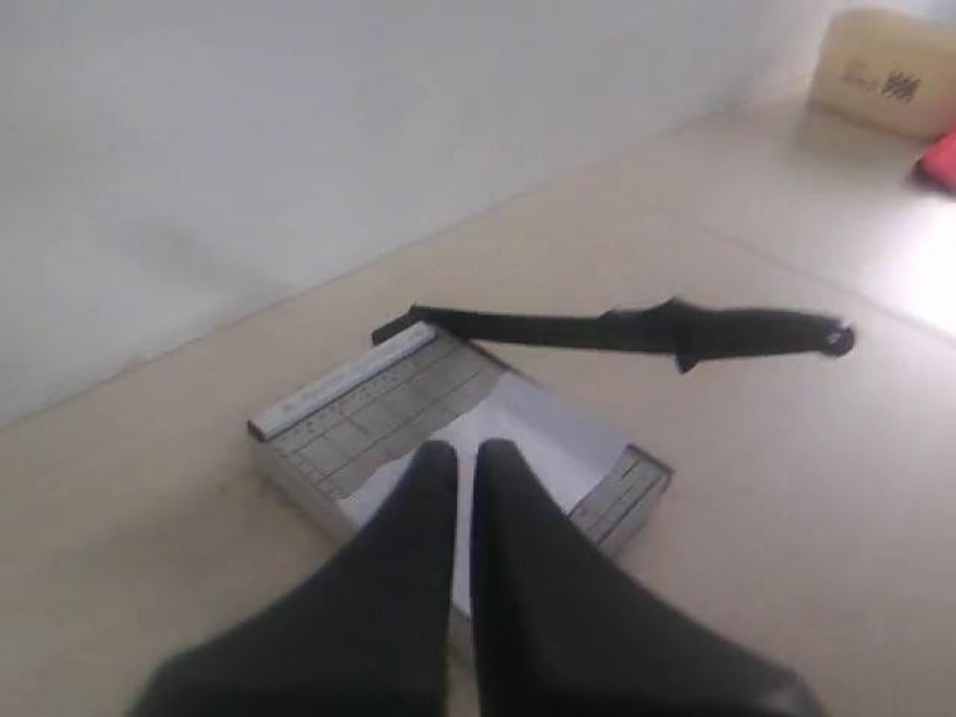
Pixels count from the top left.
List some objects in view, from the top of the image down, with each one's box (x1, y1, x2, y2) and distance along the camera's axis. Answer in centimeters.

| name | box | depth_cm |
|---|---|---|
| beige box | [811, 9, 956, 139] | 114.0 |
| red object | [917, 131, 956, 193] | 99.2 |
| black knife | [372, 297, 856, 372] | 42.4 |

